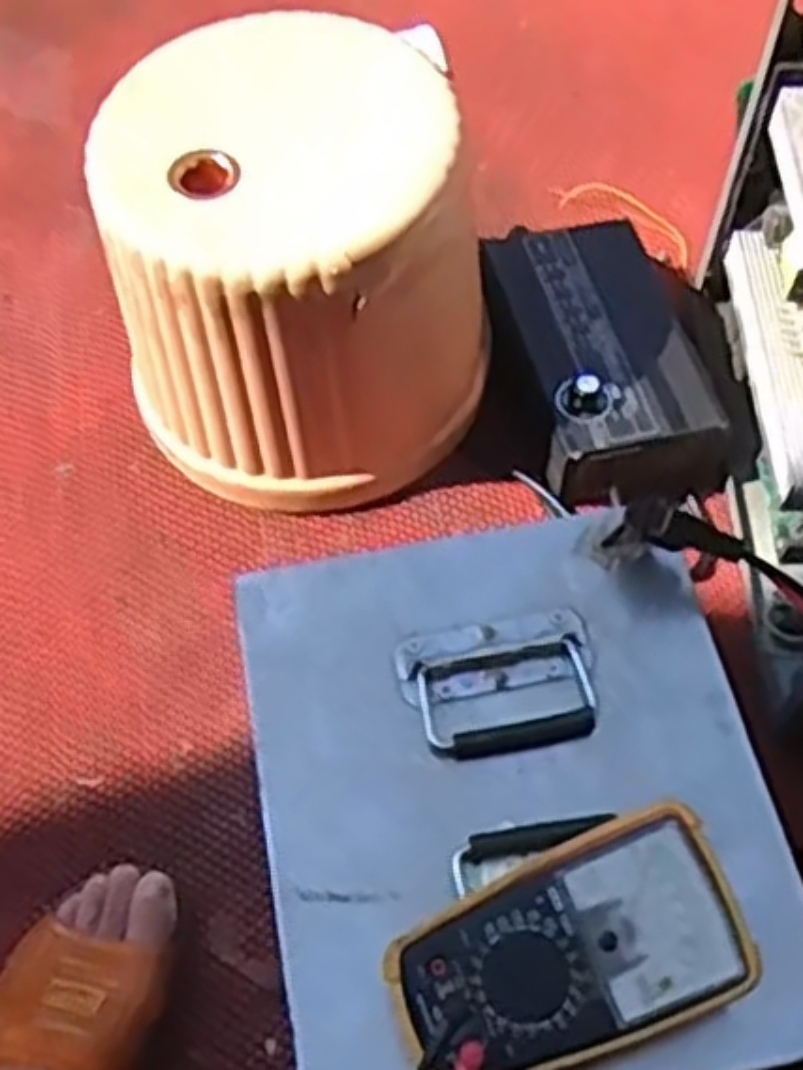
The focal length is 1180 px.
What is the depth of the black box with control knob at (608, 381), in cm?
94.4
